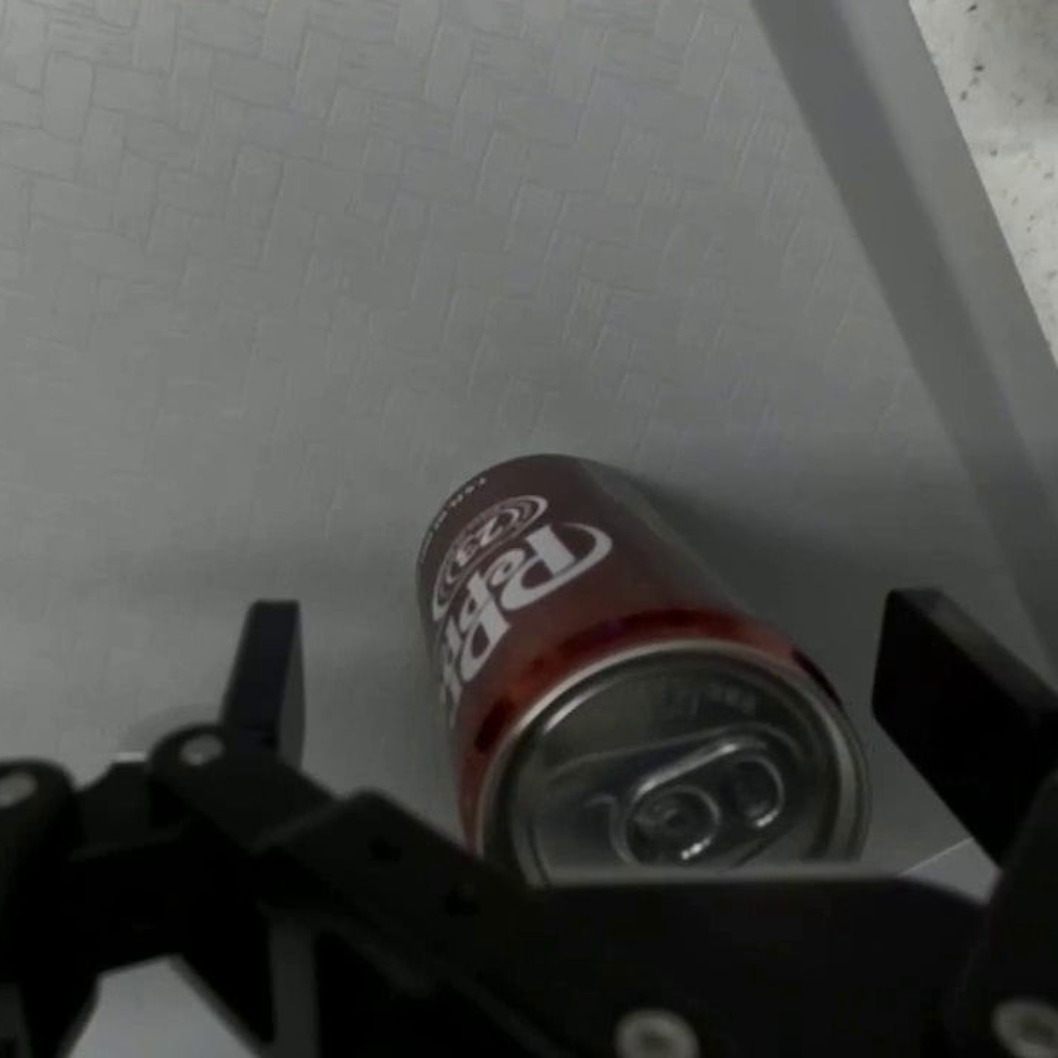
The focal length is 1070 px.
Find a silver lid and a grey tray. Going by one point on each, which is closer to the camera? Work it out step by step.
Silver lid: pixel (682, 766), depth: about 14.4 cm
Grey tray: pixel (9, 332), depth: about 22.7 cm
Compare the depths: 14.4 < 22.7
Closer to the camera: silver lid
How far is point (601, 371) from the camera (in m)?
0.234
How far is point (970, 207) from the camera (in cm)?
21.2
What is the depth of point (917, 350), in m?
0.234
